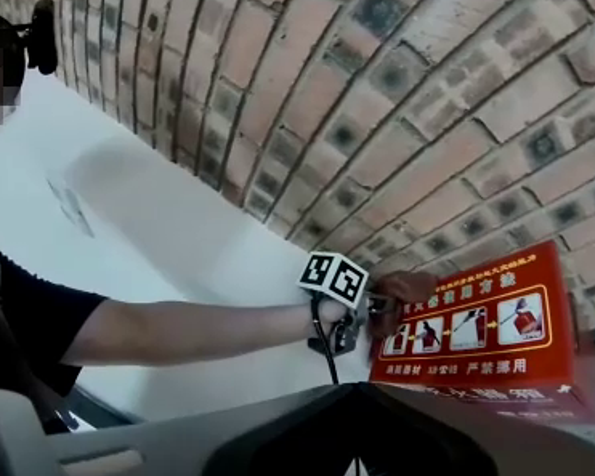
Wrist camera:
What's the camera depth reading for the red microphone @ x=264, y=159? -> Can't see any red microphone
Where in the image do you see the red box, and how far from the camera (in metres)? -> x=483, y=327, 0.250 m
Is the spot at pixel x=398, y=80 further away from the camera than the spot at pixel x=162, y=212? -> Nope
